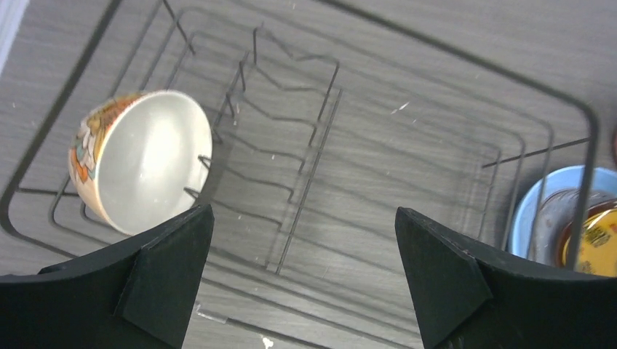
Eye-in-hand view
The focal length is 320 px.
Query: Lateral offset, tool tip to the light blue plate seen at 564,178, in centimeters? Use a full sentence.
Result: To be in line with the light blue plate seen at 564,178, the fingertips should slide 29.5 cm to the right.
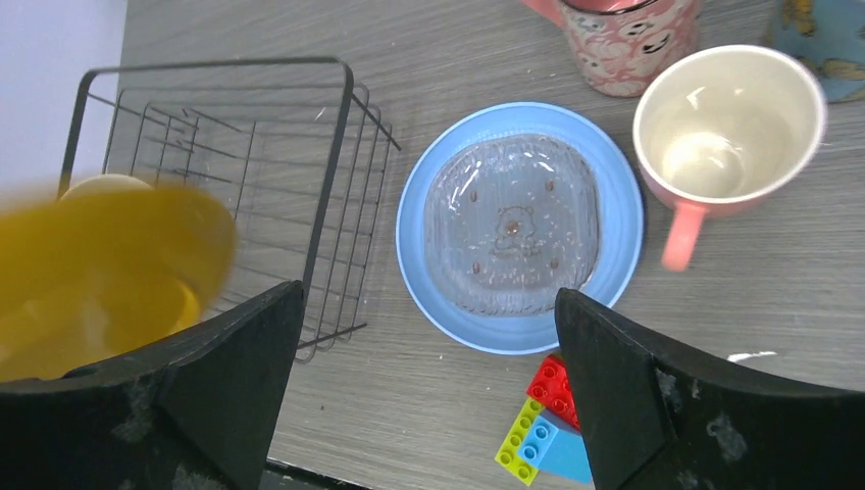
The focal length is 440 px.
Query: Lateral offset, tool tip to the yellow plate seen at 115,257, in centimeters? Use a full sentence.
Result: To be in line with the yellow plate seen at 115,257, the fingertips should slide 10.7 cm to the left.
